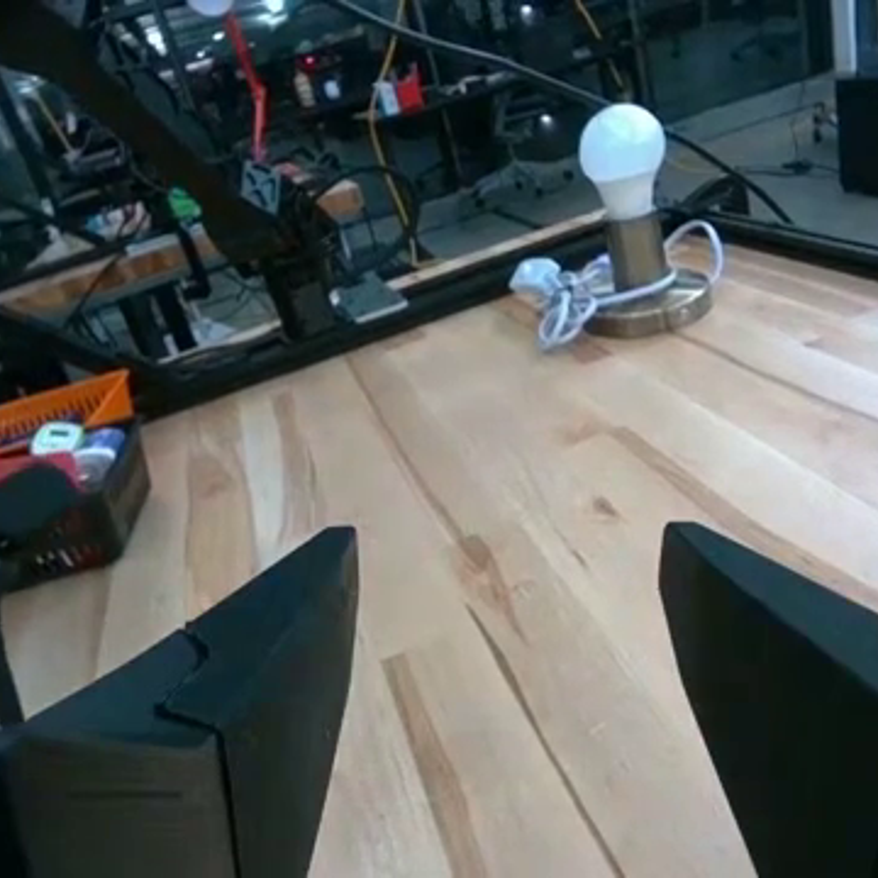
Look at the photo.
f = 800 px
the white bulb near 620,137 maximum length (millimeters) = 81
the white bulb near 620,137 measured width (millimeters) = 58
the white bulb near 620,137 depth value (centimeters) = 57
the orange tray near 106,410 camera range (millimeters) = 575
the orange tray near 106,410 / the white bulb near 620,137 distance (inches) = 17
